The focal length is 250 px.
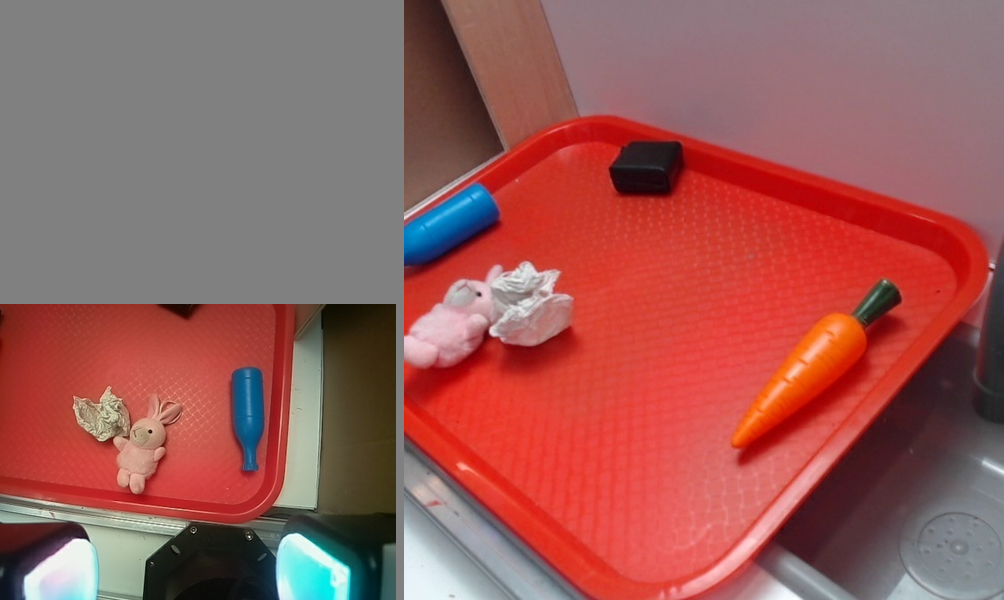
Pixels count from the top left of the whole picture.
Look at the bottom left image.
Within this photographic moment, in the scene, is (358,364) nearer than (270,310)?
Yes

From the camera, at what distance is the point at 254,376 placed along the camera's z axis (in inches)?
10.35

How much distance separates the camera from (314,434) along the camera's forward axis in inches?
11.54

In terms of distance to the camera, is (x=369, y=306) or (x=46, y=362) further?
(x=46, y=362)

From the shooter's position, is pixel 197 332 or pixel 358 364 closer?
pixel 358 364

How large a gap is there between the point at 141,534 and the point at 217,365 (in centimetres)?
21.2

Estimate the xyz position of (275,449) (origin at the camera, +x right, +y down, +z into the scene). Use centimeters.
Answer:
(8.4, -0.2, 27.7)

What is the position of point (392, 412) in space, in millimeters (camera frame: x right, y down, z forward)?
(151, -31, 193)

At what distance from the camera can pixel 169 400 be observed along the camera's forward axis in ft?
0.92

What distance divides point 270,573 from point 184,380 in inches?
8.86

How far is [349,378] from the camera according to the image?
25.1 cm

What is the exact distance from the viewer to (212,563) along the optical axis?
0.736 feet

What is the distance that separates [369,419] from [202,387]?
0.547 feet

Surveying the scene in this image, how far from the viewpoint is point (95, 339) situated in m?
0.29

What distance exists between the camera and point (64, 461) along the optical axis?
0.28 m

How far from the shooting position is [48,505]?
0.27 m

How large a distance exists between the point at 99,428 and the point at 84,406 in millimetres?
28
